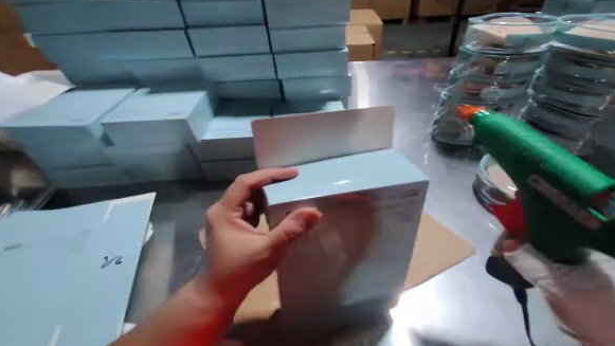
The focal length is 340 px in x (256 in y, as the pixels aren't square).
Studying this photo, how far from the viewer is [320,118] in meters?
0.293

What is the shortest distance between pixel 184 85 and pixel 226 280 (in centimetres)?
53.6

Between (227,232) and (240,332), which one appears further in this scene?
(240,332)

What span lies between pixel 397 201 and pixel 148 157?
0.476m

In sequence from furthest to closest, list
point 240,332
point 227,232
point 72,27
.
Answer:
point 72,27 > point 240,332 > point 227,232

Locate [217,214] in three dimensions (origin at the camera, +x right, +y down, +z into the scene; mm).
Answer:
(-70, 41, 278)

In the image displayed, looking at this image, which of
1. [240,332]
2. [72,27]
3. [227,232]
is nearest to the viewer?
[227,232]

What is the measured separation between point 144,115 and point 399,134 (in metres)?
0.705

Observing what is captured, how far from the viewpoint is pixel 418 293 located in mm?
458

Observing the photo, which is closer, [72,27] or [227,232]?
[227,232]

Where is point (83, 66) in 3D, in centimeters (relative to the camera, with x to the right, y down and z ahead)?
(-45.0, -28.4, 65.5)

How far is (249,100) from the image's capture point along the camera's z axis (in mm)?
685

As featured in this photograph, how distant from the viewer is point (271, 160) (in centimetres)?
30.4

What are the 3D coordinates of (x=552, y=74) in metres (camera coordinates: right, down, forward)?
(0.447, -0.236, 0.569)

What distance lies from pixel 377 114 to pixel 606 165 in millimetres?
685

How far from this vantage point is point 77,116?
22.16 inches

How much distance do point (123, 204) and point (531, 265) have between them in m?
0.545

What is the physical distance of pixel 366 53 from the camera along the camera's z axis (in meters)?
1.677

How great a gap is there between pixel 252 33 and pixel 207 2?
3.64 inches

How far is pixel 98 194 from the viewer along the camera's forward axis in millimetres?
684

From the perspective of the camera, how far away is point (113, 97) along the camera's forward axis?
61.5cm

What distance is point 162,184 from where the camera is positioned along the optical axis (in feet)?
2.168
